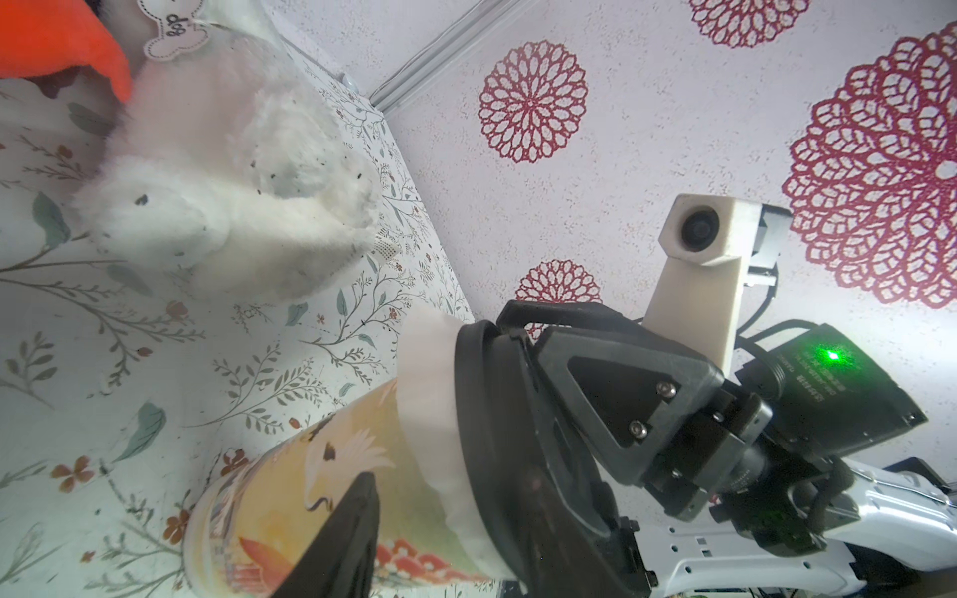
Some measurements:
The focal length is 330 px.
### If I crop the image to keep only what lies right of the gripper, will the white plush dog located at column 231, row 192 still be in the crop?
no

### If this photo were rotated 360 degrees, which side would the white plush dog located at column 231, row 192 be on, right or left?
left

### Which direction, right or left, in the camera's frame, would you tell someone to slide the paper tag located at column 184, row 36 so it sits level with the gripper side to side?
right

